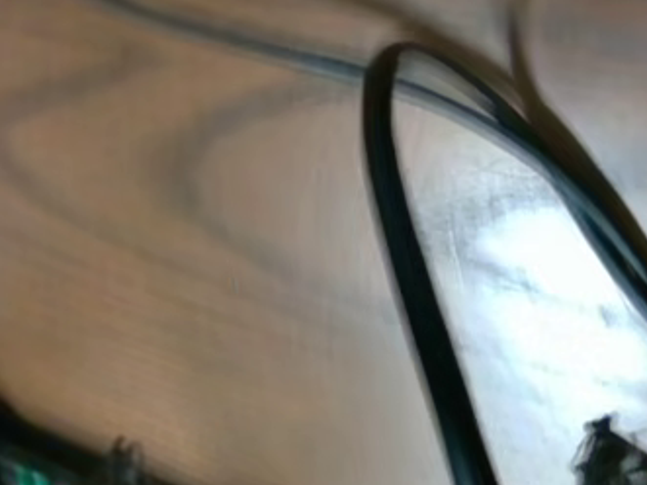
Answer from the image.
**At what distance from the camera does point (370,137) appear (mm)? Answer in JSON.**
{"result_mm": 174}

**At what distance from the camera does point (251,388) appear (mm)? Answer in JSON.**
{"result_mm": 244}

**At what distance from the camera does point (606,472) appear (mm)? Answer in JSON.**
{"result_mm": 79}

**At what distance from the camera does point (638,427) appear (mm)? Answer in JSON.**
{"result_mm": 169}

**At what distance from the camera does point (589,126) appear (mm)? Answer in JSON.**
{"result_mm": 145}

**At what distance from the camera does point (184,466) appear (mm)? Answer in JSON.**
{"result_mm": 292}

